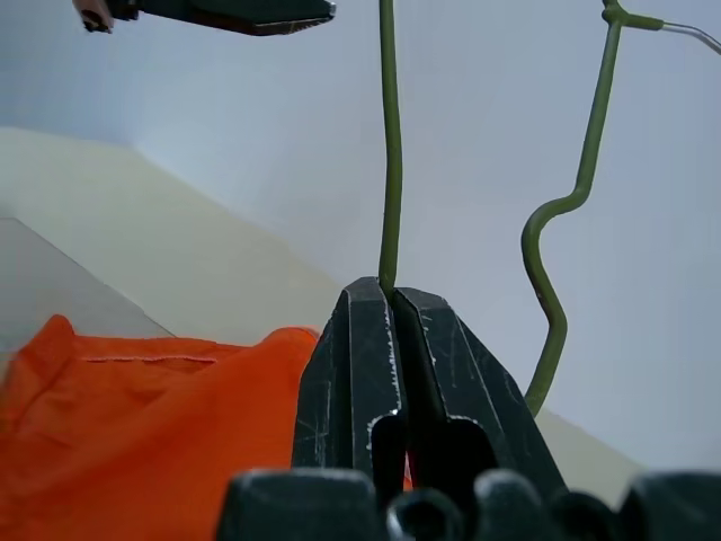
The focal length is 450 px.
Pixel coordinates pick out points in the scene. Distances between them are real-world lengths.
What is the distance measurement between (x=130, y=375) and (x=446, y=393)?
259 mm

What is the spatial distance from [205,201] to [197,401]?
51.5 cm

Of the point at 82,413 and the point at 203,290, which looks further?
the point at 203,290

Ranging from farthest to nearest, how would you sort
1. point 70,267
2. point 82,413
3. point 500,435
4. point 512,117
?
point 512,117 > point 70,267 > point 82,413 > point 500,435

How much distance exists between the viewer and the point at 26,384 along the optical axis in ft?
0.764

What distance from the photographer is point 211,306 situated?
415mm

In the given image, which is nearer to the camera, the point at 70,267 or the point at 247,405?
the point at 247,405

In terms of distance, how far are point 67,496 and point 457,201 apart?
1.569 ft

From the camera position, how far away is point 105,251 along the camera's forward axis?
41.9cm

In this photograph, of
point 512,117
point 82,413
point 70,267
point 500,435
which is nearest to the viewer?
point 500,435

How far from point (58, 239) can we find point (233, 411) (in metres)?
0.274

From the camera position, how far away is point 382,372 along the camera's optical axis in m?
0.063

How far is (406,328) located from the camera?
75 mm

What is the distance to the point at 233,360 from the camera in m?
0.276

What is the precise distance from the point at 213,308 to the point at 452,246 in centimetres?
30.3

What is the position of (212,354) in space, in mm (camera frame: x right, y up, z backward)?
(-102, -61, -318)

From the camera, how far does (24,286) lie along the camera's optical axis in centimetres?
32.6

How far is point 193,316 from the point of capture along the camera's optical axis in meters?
0.386

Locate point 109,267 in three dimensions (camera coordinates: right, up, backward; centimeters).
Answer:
(-22.2, 0.2, -39.8)

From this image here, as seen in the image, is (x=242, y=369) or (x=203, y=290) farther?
(x=203, y=290)

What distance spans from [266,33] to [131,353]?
0.219 m

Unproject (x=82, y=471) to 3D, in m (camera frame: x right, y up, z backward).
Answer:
(-0.125, -0.093, -0.201)

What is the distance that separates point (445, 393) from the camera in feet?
0.198
